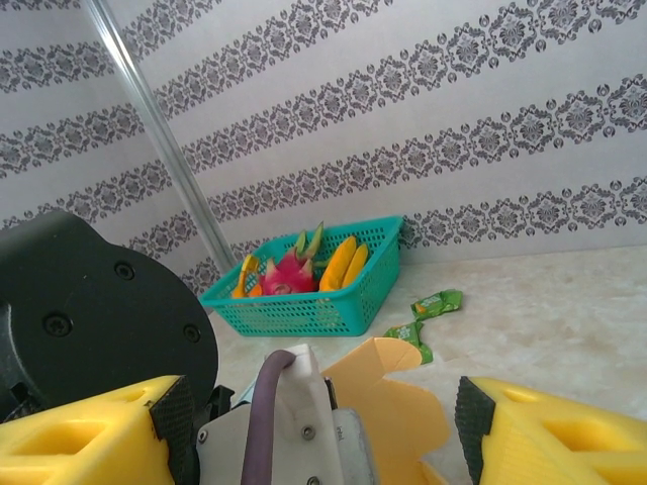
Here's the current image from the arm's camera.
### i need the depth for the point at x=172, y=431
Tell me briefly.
The depth is 8.3 cm.

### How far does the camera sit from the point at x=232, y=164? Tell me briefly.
Around 89.6 cm.

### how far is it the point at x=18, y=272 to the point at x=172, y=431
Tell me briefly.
About 6.1 cm, straight-line.

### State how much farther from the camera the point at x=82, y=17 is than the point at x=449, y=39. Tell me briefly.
Estimated 26.6 cm.

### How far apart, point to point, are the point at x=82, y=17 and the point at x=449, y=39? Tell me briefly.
The distance is about 76.5 cm.

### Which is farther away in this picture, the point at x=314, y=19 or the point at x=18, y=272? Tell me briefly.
My answer is the point at x=314, y=19.

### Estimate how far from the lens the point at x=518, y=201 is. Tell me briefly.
62.5 cm, roughly.

